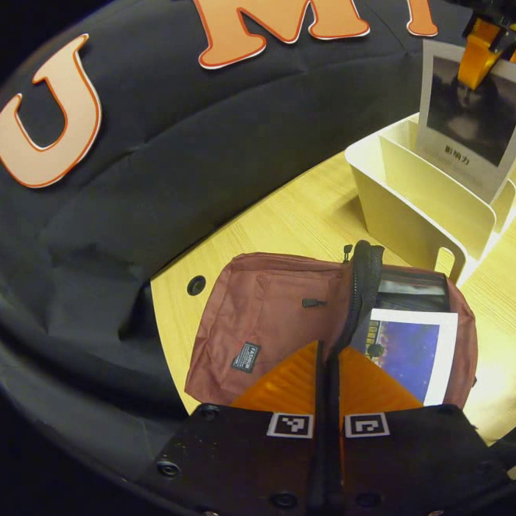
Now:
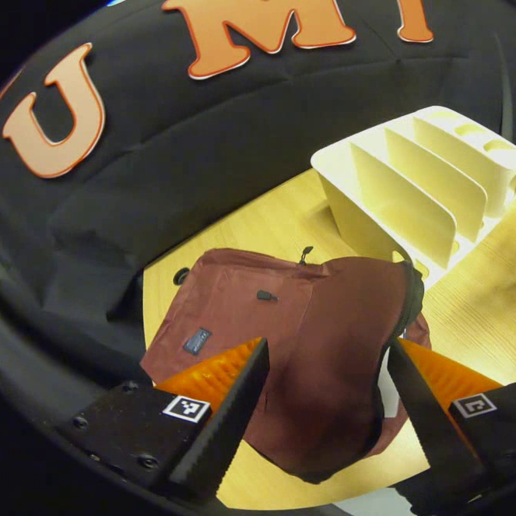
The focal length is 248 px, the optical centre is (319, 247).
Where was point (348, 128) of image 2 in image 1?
[359, 121]
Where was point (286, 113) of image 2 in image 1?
[301, 105]
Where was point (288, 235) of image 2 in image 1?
[309, 233]
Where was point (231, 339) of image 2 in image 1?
[285, 351]
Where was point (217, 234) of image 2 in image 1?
[229, 237]
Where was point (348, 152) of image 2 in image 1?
[377, 145]
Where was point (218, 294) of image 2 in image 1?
[254, 305]
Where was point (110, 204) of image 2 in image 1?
[110, 213]
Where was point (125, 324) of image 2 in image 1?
[139, 340]
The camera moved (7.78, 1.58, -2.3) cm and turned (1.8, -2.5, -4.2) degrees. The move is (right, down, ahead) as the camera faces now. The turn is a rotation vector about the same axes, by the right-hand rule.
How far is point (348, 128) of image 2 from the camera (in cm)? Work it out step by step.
In image 1: (359, 121)
Lens distortion: too large to triangulate
Depth ~ 57.1 cm
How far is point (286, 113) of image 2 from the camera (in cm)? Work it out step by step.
In image 1: (301, 105)
Lens distortion: too large to triangulate
Depth ~ 45.6 cm
